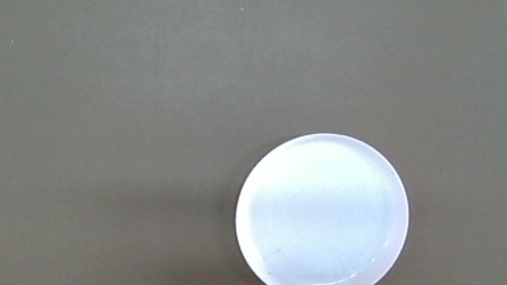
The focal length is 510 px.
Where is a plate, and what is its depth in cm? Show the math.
Pixel: (321, 212)
Edge pixels: (235, 218), (407, 218)
Size in the image = 407 - 235 = 172 px
True size ≈ 18.6 cm
Distance = focal length * true size / size in the image = 510 * 18.6 / 172 = 55.2 cm
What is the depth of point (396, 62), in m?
0.534
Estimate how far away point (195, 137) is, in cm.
54.5
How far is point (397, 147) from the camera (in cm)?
54.8
